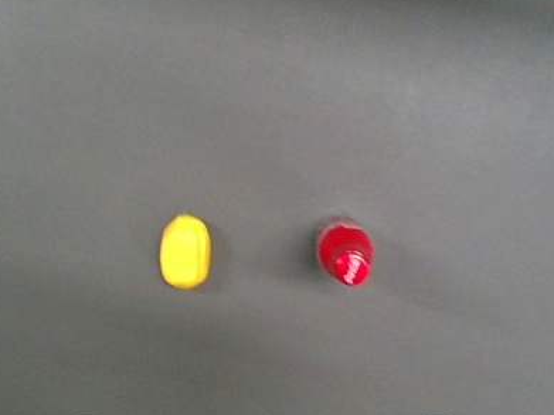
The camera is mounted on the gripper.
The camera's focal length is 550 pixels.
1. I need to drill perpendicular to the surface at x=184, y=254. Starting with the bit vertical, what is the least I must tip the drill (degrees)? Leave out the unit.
7
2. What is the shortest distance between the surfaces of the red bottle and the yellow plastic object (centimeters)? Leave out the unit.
11.3
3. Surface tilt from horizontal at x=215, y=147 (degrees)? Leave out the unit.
0
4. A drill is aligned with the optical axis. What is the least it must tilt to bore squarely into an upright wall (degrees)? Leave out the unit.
85
